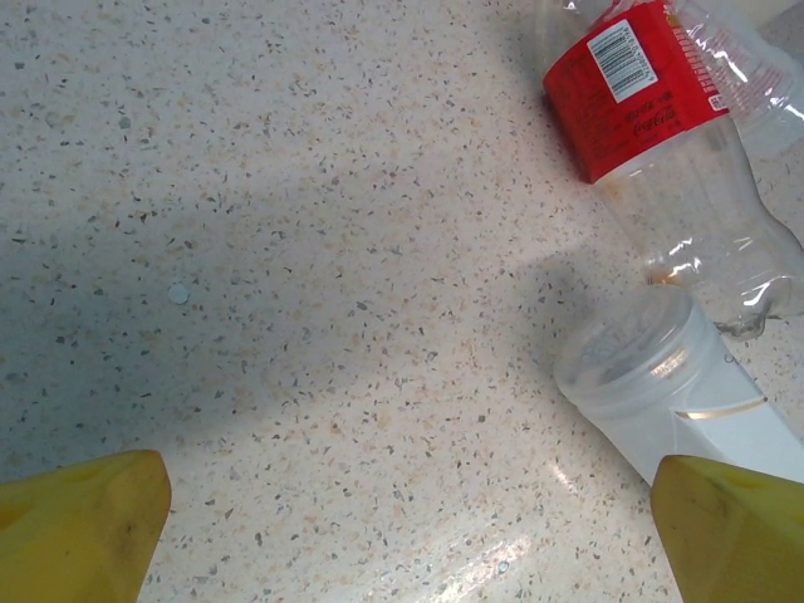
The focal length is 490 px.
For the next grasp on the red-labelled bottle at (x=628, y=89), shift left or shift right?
right
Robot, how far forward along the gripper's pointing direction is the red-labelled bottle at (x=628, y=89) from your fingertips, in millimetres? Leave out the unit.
186
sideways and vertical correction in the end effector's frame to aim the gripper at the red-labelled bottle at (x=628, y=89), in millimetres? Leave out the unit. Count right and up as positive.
103, 57
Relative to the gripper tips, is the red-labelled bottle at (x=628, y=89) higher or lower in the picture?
higher
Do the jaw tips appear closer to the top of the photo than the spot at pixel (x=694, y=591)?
yes
